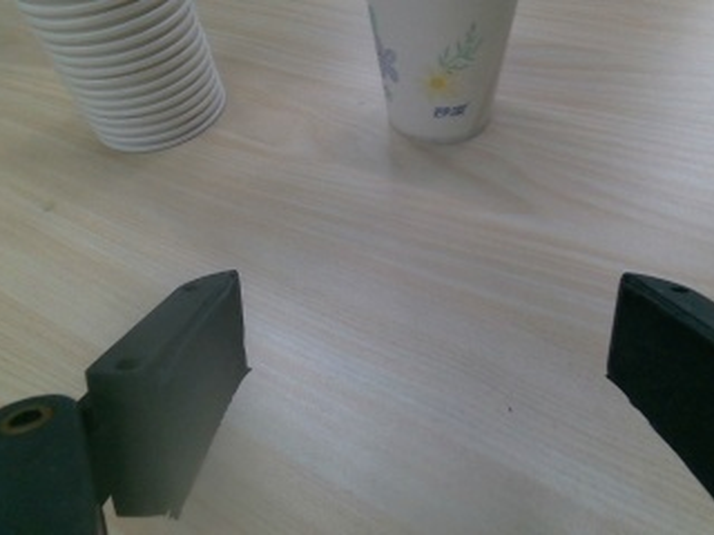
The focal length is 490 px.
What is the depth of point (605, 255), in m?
0.188
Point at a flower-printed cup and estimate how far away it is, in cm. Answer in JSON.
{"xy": [440, 39], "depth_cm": 19.1}
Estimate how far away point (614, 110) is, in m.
0.241
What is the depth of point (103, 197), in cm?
22.8
